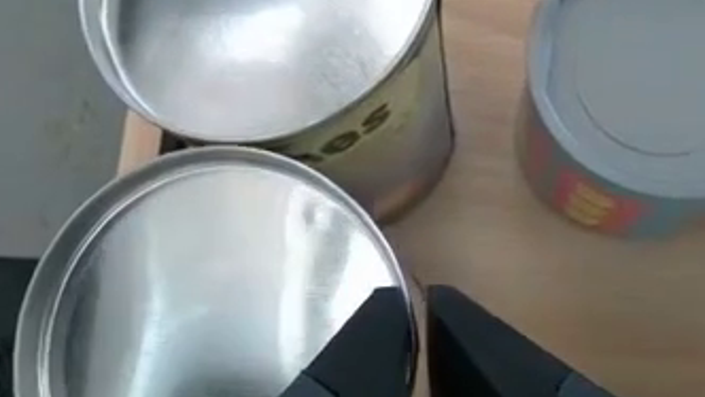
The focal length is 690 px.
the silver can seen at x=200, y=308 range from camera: 4.7 inches
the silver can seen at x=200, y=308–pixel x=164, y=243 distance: 0.5 inches
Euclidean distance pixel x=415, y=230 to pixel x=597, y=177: 2.7 inches
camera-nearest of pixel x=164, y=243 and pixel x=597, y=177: pixel x=164, y=243
